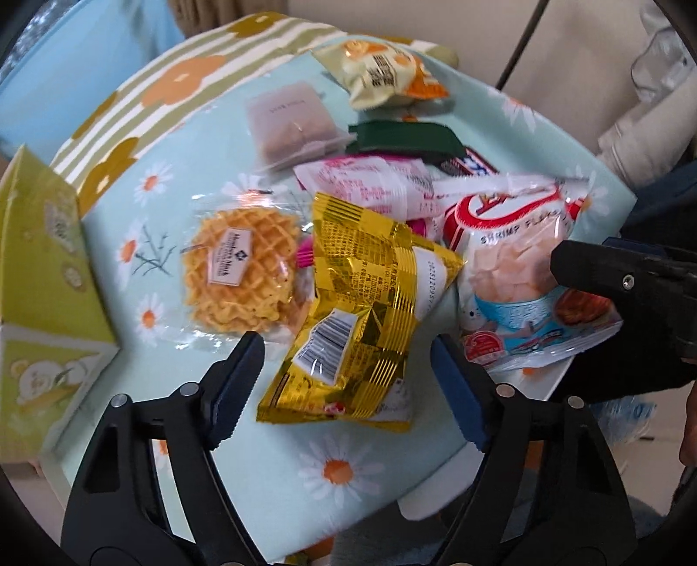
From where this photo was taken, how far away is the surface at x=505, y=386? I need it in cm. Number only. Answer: 7.3
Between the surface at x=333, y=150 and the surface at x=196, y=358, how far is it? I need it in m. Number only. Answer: 0.193
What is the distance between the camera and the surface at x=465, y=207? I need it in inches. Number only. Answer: 6.1
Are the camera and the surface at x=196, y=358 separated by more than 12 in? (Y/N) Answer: N
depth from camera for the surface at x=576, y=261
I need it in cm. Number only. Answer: 8.8
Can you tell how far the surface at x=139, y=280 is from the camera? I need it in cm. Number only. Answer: 17.9
